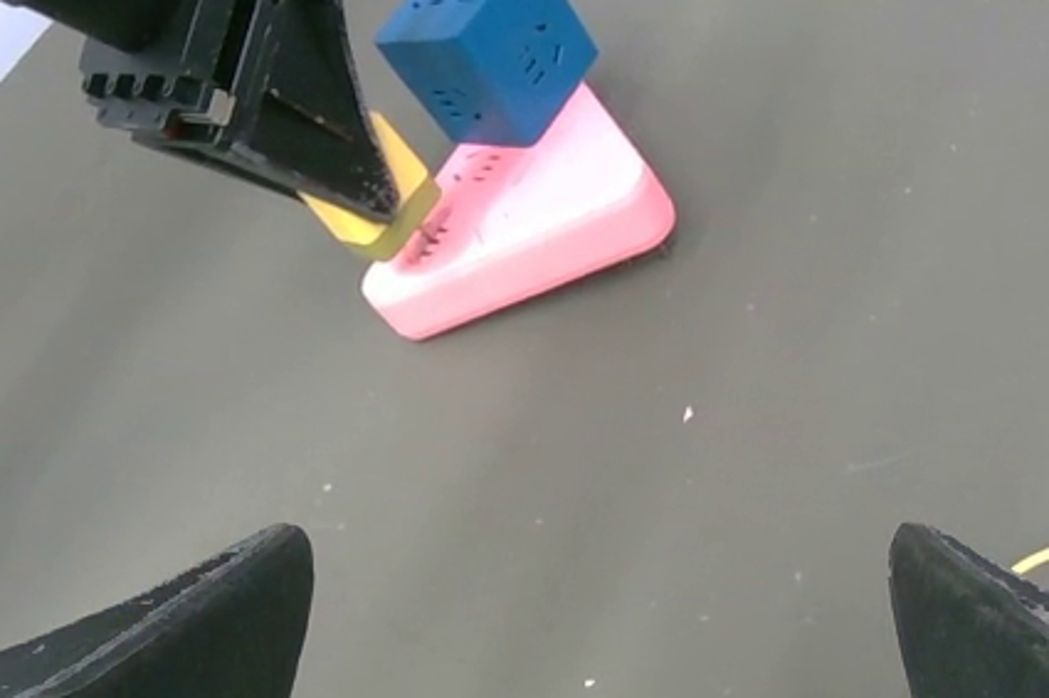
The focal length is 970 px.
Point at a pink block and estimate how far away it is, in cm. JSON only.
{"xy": [539, 218], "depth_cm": 39.0}
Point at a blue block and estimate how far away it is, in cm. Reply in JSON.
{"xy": [489, 45], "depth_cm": 38.7}
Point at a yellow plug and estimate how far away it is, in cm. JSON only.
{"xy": [381, 242], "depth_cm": 38.3}
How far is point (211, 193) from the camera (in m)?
0.536
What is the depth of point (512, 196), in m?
0.403
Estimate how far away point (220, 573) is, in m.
0.117
